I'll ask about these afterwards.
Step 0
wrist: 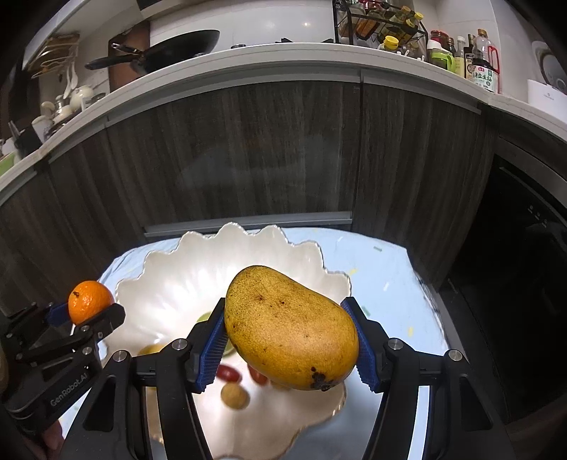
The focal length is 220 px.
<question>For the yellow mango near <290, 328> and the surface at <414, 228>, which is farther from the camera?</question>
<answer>The surface at <414, 228></answer>
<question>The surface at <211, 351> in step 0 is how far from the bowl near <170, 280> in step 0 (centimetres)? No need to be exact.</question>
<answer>Approximately 23 cm</answer>
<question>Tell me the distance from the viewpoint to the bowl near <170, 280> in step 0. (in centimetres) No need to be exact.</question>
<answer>Approximately 27 cm</answer>
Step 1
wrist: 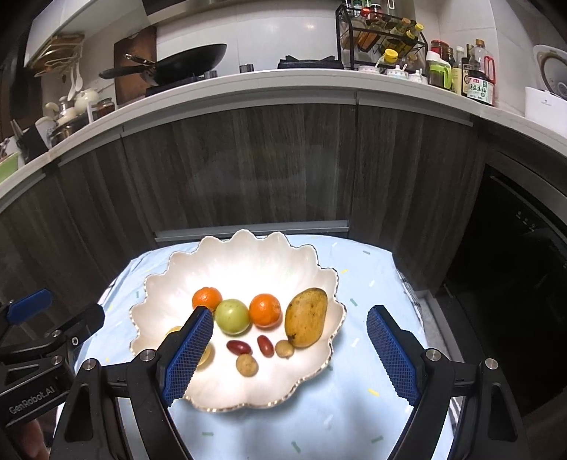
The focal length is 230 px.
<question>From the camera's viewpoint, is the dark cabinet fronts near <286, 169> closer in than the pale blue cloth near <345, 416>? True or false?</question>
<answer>False</answer>
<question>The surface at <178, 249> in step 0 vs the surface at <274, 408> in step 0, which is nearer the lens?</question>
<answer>The surface at <274, 408> in step 0</answer>
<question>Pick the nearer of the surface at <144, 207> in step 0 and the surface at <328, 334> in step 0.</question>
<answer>The surface at <328, 334> in step 0</answer>
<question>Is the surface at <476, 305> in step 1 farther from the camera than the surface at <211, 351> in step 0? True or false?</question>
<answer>True</answer>
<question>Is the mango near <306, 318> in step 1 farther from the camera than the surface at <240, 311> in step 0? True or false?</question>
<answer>True</answer>
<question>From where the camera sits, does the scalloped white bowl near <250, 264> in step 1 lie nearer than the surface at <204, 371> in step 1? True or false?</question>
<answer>False</answer>
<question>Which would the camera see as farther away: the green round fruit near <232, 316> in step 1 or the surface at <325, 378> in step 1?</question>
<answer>The green round fruit near <232, 316> in step 1</answer>
